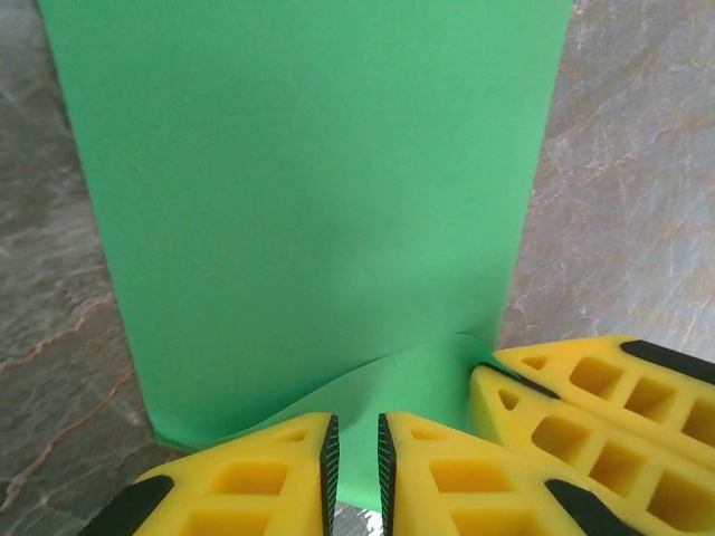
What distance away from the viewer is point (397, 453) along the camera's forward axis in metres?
0.071

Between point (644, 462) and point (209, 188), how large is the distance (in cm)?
10.2

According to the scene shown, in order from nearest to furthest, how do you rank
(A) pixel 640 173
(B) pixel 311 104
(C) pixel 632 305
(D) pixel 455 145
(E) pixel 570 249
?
1. (B) pixel 311 104
2. (D) pixel 455 145
3. (E) pixel 570 249
4. (A) pixel 640 173
5. (C) pixel 632 305

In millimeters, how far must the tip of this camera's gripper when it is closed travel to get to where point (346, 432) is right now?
11

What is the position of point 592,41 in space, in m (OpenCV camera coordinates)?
(0.071, -0.067, 0.129)

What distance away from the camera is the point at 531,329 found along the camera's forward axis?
0.147 meters

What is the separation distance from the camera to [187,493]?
60mm

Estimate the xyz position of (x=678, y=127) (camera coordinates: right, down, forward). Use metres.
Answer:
(0.137, -0.059, 0.183)

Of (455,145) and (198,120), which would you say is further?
(455,145)

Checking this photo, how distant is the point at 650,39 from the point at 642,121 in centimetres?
2.7

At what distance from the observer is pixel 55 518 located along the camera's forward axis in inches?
2.73

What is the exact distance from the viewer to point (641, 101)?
15.7cm

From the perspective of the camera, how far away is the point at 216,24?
0.213 feet

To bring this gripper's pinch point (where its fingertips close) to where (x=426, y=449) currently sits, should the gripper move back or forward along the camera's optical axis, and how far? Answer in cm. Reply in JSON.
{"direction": "back", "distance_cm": 2.2}

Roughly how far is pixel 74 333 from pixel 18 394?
0.011 meters

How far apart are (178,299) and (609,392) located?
102 mm

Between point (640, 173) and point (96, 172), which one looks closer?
point (96, 172)

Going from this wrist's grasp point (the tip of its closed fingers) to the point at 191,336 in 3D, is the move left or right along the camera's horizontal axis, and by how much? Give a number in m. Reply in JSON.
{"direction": "left", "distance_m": 0.029}

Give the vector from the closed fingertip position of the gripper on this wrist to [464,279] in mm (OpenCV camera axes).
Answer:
(29, -32, 23)

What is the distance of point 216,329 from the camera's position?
78mm

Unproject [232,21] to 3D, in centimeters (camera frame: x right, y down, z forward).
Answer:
(-1.8, -3.8, 6.6)

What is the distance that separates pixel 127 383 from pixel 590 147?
147mm

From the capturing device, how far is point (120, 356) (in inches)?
2.73

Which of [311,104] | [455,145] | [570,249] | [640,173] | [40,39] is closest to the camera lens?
[40,39]

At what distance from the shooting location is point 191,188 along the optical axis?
0.069m

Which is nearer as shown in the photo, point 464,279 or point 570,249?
point 464,279
